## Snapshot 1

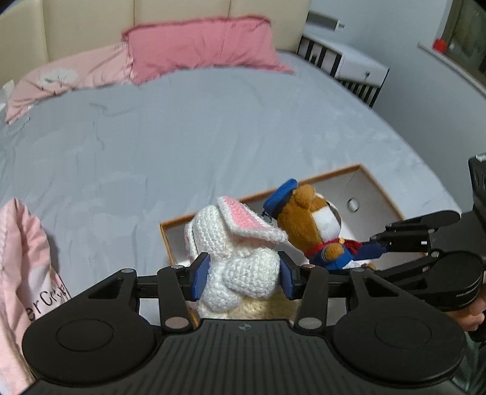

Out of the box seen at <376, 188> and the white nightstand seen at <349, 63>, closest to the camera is the box.
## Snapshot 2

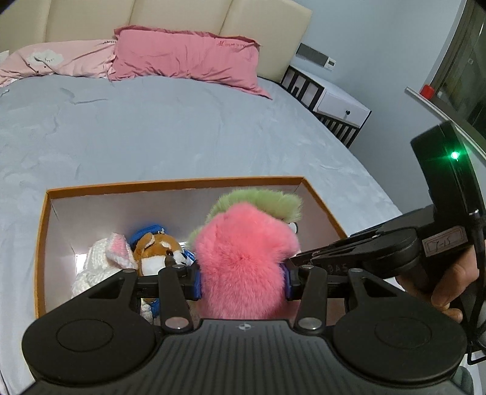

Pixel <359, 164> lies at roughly 76cm from the camera.
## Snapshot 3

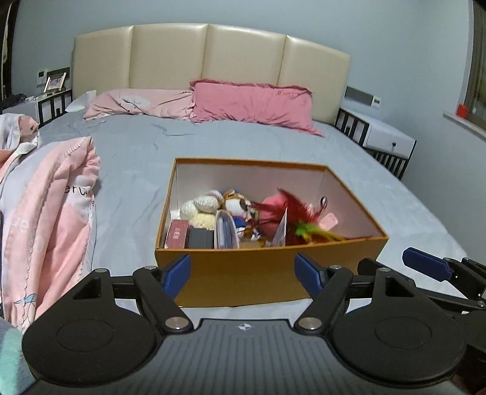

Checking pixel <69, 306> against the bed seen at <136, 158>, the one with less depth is pixel <69, 306>.
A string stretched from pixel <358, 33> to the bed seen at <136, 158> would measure 163cm.
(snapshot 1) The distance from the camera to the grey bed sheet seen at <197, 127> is 52cm.
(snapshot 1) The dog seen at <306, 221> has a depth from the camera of 19cm.
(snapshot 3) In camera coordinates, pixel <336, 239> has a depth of 29cm.
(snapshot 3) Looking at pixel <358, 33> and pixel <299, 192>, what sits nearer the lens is pixel <299, 192>.
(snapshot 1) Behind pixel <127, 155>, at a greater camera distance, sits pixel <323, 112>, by 24cm.
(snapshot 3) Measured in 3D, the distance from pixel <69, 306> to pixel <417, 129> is 190cm.
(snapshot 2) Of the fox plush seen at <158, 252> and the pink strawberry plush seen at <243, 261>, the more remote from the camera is the fox plush.
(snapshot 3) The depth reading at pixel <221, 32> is 106cm.
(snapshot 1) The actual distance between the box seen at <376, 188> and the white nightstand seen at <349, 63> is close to 105cm.
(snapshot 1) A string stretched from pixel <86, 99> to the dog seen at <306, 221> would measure 80cm.
